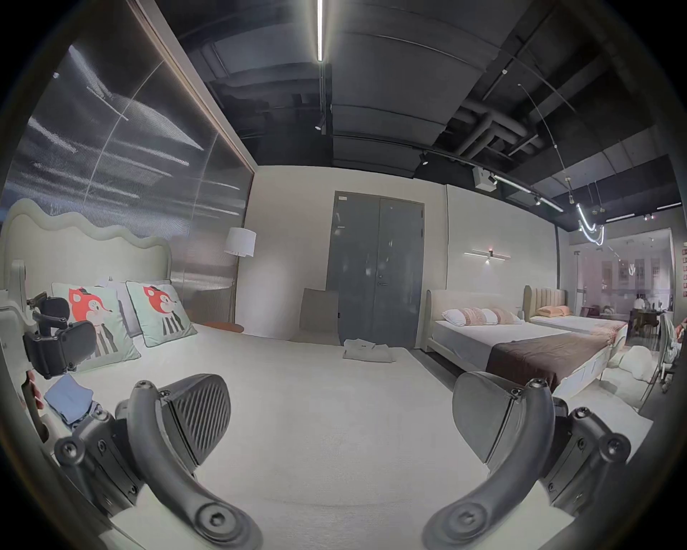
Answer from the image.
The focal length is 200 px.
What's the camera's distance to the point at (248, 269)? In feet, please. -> 9.2 feet
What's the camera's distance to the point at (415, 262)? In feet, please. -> 9.9 feet
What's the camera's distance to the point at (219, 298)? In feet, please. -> 7.7 feet
